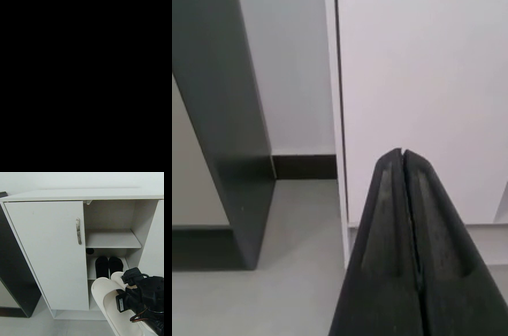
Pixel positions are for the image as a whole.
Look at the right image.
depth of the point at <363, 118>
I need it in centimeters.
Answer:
49.7
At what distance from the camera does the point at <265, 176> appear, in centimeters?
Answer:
85.3
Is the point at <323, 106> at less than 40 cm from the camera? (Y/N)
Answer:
N
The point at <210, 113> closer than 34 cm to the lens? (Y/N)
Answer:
N
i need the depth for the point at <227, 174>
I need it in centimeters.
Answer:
62.3
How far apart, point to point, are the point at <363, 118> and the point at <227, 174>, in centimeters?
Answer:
25.6
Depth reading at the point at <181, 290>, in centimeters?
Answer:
74.8
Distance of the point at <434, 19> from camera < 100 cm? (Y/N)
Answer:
Y
